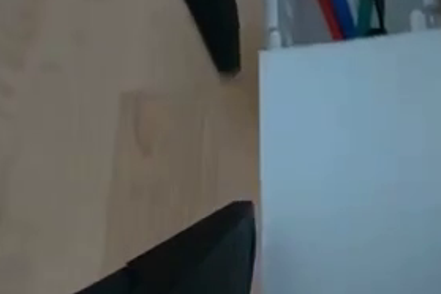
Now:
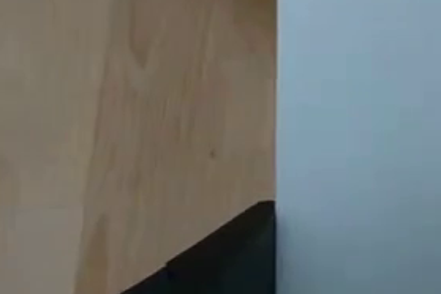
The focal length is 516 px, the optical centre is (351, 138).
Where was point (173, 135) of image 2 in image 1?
[176, 221]
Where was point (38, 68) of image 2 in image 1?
[54, 165]
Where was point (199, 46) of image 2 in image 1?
[198, 139]
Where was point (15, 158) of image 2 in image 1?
[34, 249]
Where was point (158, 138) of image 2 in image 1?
[163, 224]
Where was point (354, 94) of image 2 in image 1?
[327, 194]
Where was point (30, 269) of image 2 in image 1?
out of view
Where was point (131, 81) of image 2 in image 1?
[138, 173]
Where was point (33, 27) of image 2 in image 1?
[49, 128]
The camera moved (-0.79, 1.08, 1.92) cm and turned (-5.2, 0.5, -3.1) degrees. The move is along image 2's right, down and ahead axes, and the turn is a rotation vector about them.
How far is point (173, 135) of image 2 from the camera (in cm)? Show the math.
In image 1: (176, 221)
Lens distortion: small
Corrected for the turn = (176, 221) rotated by (5.2, -0.5, 3.1) degrees = (170, 164)
Shift in y = 164 - 135 = 29 px
Pixels from centre = 164 - 138 = 26 px
Depth = (focal length * move down - pixels from centre * move ahead) / shift = (516 * 1.08 - 26 * 1.92) / 29 = (557.28 - 49.92) / 29 = 507.36 / 29 = 17.5 cm
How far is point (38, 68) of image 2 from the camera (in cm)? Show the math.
In image 1: (54, 165)
Lens distortion: small
Corrected for the turn = (54, 165) rotated by (5.2, -0.5, 3.1) degrees = (48, 102)
Shift in y = 102 - 68 = 34 px
Pixels from centre = 102 - 138 = -36 px
Depth = (focal length * move down - pixels from centre * move ahead) / shift = (516 * 1.08 - (-36) * 1.92) / 34 = (557.28 - (-69.12)) / 34 = 626.4 / 34 = 18.4 cm
